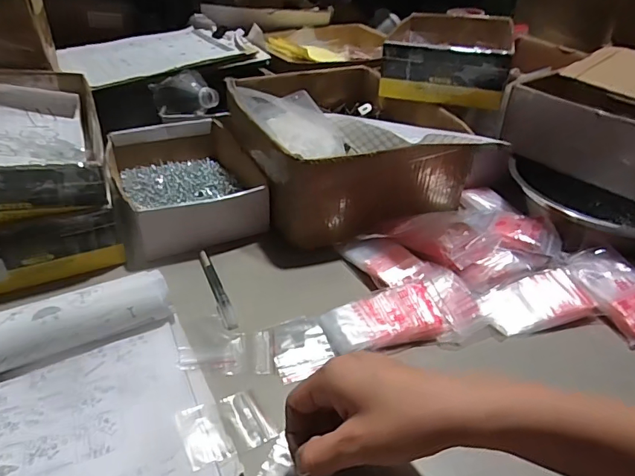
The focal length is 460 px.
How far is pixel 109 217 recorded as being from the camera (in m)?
0.500

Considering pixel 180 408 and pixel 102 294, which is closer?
pixel 180 408

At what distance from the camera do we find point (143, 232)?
527 mm

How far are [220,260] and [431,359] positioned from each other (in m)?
0.255

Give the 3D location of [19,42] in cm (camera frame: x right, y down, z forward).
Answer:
(-38.6, -25.3, 59.6)

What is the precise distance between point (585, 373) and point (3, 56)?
2.516 ft

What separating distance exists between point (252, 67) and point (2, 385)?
655 millimetres

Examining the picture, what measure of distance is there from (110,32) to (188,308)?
0.761 meters

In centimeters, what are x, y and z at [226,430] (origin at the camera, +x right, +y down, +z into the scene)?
(-7.0, 14.9, 35.6)

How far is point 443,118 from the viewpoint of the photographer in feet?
2.102

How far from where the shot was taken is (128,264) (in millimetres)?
533

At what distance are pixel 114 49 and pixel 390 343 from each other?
74.7 cm

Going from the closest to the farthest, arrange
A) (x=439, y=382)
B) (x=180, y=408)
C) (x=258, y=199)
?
(x=439, y=382) < (x=180, y=408) < (x=258, y=199)

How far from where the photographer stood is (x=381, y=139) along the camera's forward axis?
0.636 m

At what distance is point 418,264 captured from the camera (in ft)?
1.645

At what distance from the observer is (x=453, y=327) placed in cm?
45.1

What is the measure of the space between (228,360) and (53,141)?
36.2 cm

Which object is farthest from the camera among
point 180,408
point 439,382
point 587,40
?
point 587,40

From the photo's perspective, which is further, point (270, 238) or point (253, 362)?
point (270, 238)

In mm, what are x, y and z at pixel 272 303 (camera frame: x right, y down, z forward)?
(-48, 70, 492)

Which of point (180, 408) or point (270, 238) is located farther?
point (270, 238)

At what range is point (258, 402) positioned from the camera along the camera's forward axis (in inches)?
14.96

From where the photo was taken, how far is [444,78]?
651 mm
